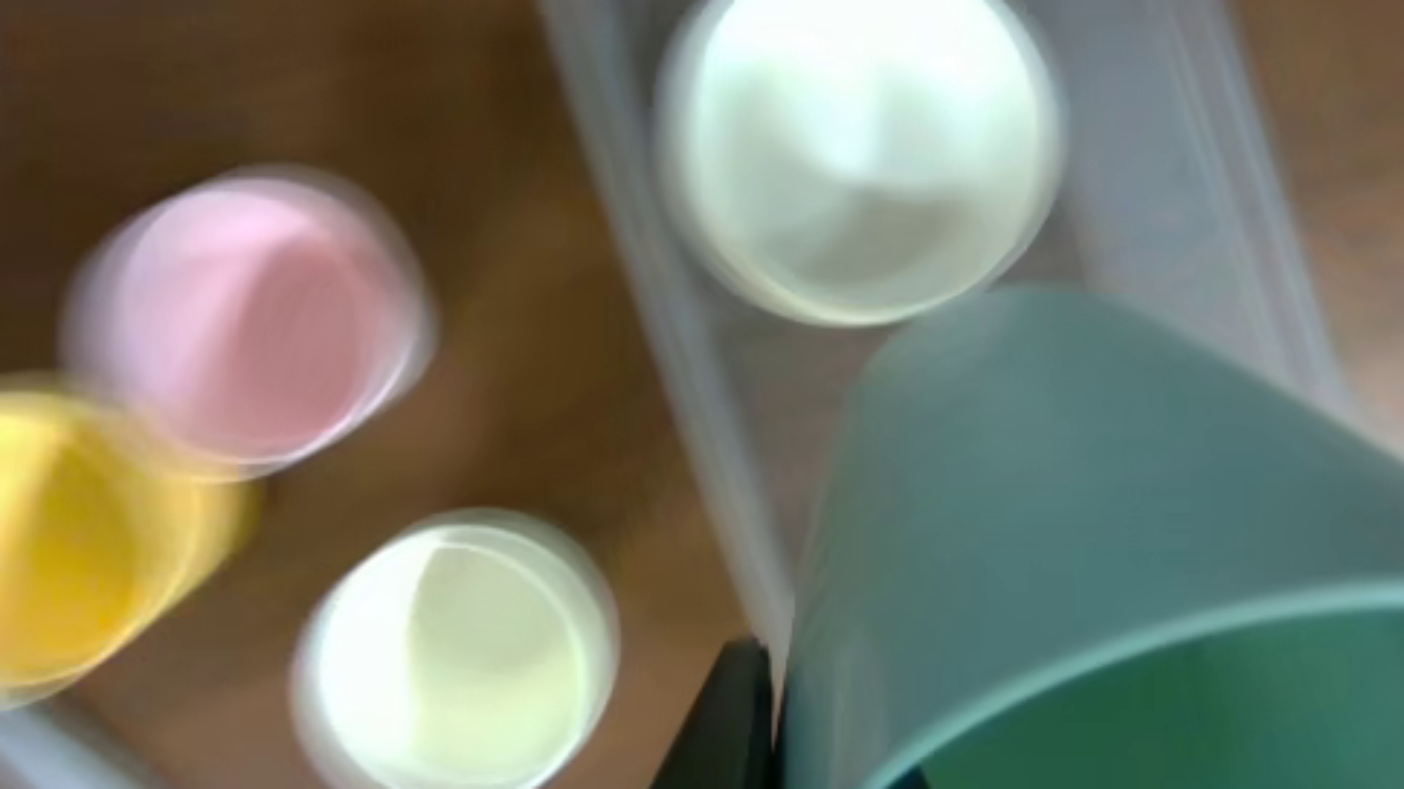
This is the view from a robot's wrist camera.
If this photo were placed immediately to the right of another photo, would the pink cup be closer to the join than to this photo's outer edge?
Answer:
Yes
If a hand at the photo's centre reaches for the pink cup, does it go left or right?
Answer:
Left
